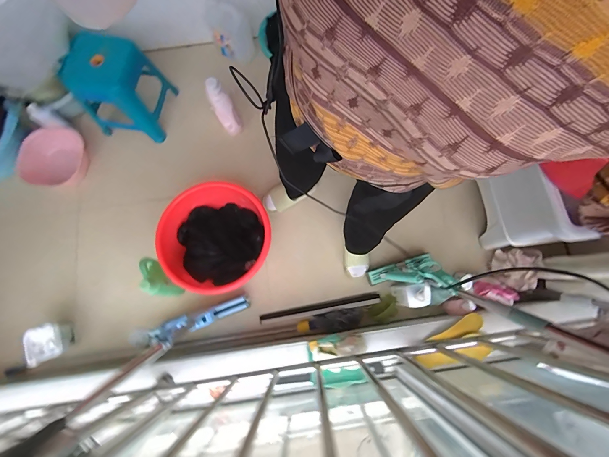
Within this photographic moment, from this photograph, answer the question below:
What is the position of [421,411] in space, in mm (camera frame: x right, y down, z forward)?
(384, 598, 986)

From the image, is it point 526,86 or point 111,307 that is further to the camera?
point 111,307

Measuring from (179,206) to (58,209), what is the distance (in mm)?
709

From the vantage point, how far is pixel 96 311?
1177 millimetres

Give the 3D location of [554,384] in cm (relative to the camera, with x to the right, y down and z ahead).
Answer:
(66.0, 41.1, 79.6)

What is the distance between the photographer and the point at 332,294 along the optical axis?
3.938 ft

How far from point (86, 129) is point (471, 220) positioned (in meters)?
1.69

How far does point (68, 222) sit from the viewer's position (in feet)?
4.55

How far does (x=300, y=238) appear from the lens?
4.130 feet

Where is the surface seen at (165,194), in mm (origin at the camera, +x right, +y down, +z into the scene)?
(-632, -153, 1367)

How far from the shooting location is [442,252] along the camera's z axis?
1.22m

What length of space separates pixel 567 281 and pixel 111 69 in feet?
5.85

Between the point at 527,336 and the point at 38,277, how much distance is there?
6.232 feet

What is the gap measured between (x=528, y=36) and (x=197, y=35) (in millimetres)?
1495

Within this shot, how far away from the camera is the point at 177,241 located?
108.5cm

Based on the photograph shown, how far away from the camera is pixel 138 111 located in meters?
1.20

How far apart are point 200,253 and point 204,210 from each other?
0.17m

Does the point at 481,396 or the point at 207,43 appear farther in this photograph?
the point at 207,43

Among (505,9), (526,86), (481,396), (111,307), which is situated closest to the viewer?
(505,9)

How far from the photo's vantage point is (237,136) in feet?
4.37

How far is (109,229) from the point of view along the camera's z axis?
1.25 metres

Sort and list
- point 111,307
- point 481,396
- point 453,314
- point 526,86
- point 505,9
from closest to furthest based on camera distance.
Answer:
1. point 505,9
2. point 526,86
3. point 481,396
4. point 453,314
5. point 111,307
